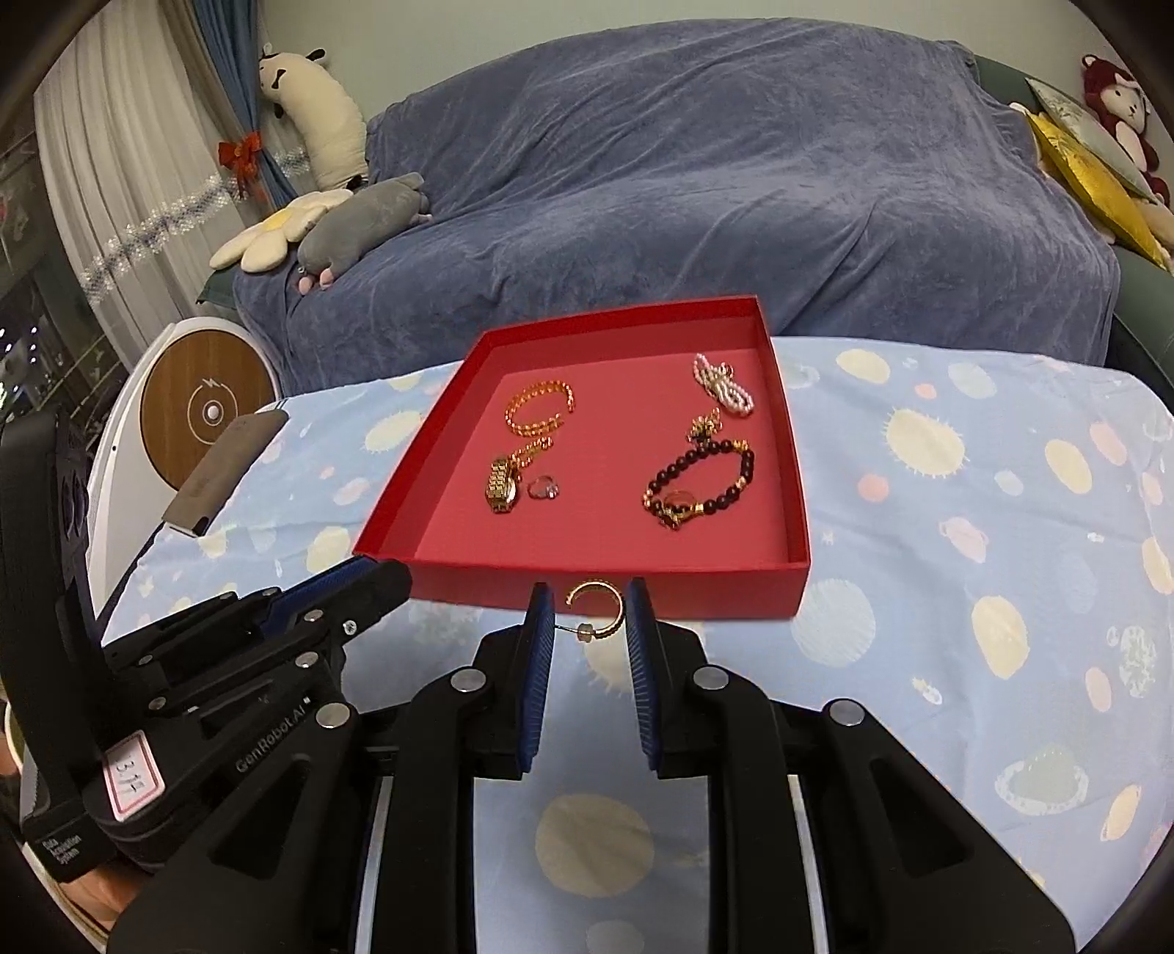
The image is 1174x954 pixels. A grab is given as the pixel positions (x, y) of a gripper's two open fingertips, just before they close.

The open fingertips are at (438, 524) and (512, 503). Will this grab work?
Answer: No

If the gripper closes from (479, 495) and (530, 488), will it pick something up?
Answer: Yes

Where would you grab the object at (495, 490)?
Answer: [[477, 492], [533, 484]]

